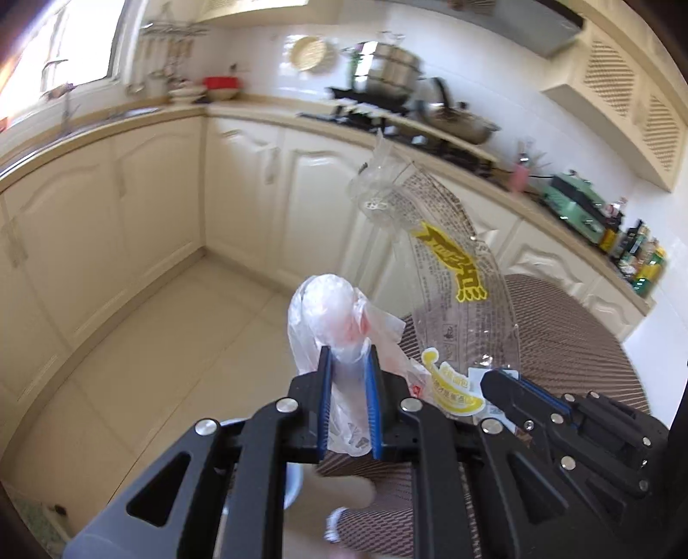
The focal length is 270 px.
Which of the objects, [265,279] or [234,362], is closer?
[234,362]

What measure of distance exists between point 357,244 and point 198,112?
856 millimetres

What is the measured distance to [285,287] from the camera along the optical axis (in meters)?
1.200

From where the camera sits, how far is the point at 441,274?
0.149 metres

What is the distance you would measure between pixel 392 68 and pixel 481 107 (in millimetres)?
493

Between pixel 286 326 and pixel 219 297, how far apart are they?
1.134 ft

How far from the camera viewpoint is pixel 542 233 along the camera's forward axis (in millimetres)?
647

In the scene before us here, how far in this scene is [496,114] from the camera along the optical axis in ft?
2.923

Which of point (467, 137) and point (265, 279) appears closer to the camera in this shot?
point (467, 137)

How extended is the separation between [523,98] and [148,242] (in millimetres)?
1785

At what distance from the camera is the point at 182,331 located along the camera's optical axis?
92.3cm

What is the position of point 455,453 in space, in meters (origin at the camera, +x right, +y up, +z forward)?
(0.028, -0.043, 0.054)

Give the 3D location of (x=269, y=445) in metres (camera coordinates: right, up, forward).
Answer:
(-0.021, -0.042, 0.060)

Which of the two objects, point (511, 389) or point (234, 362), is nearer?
point (511, 389)

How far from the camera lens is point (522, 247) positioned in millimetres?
701

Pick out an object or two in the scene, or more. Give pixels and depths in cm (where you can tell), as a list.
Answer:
- pale counter (258, 110): 75.2 cm
- clear wrapper (447, 267)
- crumpled white plastic bag (331, 318): 11.5 cm

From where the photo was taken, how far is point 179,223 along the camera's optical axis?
0.993 m

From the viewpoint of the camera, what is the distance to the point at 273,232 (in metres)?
1.026
